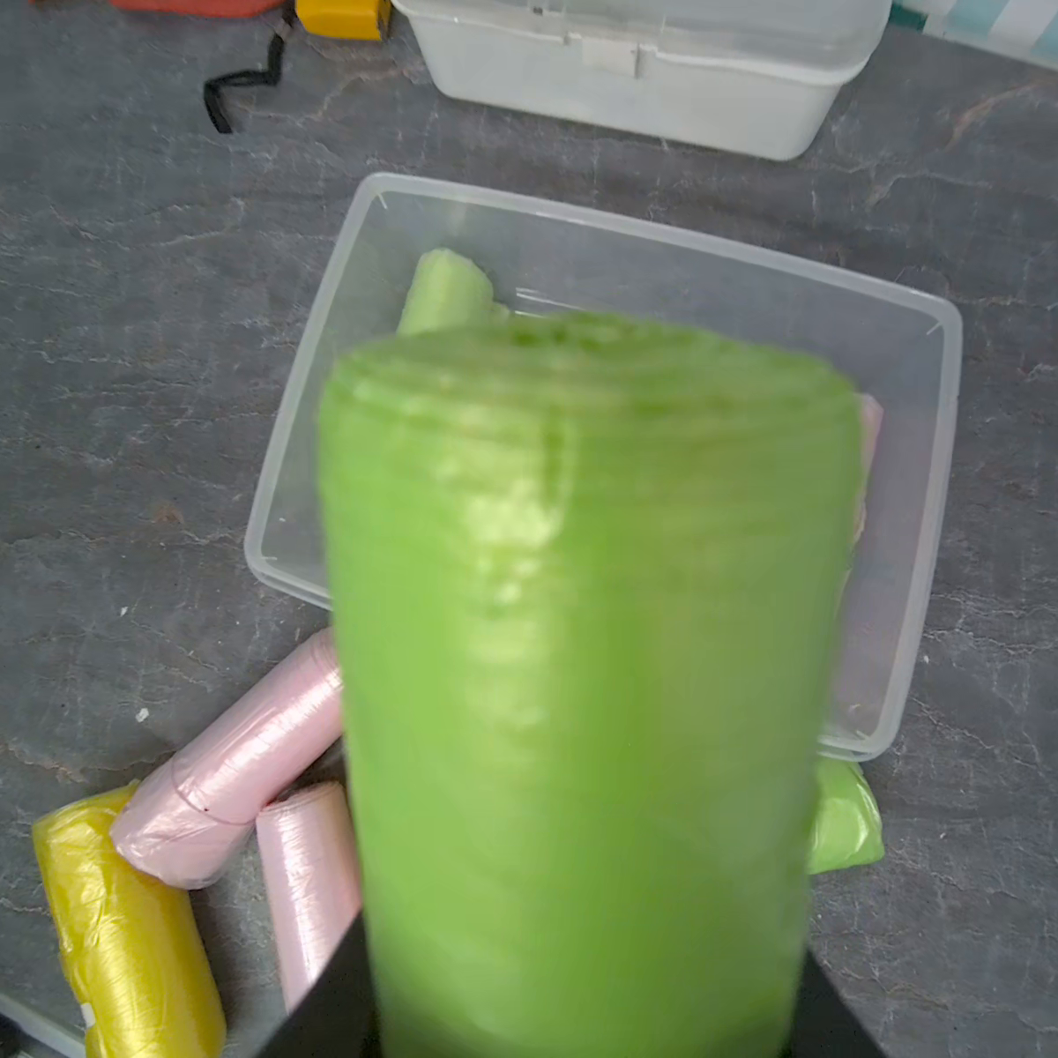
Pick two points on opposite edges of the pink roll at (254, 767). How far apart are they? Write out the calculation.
Physical size ≈ 4.8 cm
Opposite edges: (208, 727), (281, 790)
Size in pixels = √((281 - 208)² + (790 - 727)²) = 96 px
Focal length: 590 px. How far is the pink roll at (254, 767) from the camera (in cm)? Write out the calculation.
Depth = focal length × physical size / size in pixels = 590 × 4.8 / 96 = 29.5 cm
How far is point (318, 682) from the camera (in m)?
0.30
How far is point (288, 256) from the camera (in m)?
0.39
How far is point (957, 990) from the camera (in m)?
0.31
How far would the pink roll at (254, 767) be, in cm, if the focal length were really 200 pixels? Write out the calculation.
Depth = focal length × physical size / size in pixels = 200 × 4.8 / 96 = 10.0 cm
